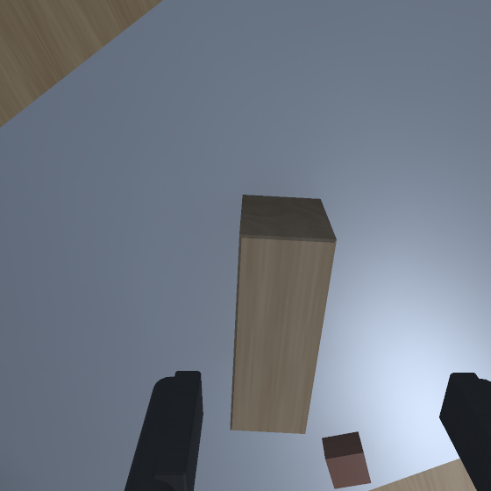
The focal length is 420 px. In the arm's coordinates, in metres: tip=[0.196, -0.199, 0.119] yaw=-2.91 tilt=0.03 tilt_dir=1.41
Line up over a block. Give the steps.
Block: at (279, 310)
Where the gripper would land: (308, 320)
Error right in the picture ~ -0.010 m
Error up in the picture ~ 0.003 m
Picture right, in the arm's axes = (cos(yaw), sin(yaw)) = (cos(-2.91), sin(-2.91)) = (-0.973, -0.230)
Picture up, in the arm's axes = (-sin(yaw), cos(yaw)) = (0.230, -0.973)
Move = error right * picture right + error up * picture up = -0.010 * (-0.973, -0.230) + 0.003 * (0.230, -0.973) = (0.010, -0.001) m
Goal = tip + move = (0.196, -0.199) + (0.010, -0.001) = (0.206, -0.200) m
Distance to move = sqrt(0.010**2 + (-0.001)**2) = 0.010 m
Lined up to begin with (within 0.02 m)? 0.010 < 0.02, so yes
